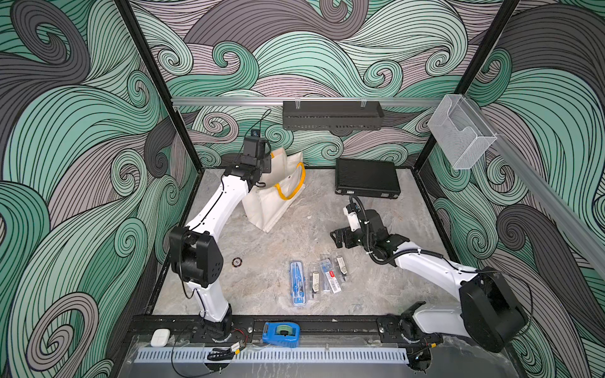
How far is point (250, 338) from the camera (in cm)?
73.2
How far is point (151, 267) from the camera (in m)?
0.878
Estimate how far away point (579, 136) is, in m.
0.551
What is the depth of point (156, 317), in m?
0.785
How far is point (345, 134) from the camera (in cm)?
113.3
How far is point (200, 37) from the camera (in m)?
0.808
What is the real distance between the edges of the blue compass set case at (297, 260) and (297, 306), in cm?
16.2
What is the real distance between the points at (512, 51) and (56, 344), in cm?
149.6
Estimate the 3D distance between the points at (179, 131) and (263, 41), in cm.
56.3
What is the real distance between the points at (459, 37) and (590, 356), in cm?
96.4
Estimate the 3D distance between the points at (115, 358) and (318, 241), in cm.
75.5
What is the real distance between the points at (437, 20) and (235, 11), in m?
0.662
